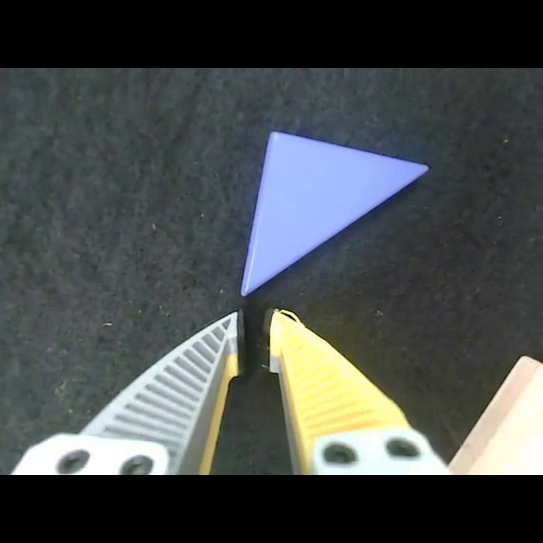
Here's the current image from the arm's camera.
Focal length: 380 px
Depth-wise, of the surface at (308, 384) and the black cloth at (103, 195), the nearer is the surface at (308, 384).
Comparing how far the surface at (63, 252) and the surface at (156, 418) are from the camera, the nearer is the surface at (156, 418).
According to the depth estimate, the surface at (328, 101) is 0.117m from the camera.
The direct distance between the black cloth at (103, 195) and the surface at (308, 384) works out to 0.080m.
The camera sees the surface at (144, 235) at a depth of 0.118m.
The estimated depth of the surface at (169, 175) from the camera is 0.116m.
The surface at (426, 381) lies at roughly 0.133m from the camera.
